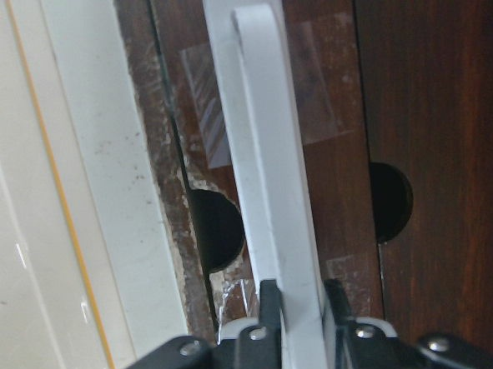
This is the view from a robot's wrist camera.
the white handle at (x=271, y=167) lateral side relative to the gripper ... Left.
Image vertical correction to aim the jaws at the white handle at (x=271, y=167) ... Up.
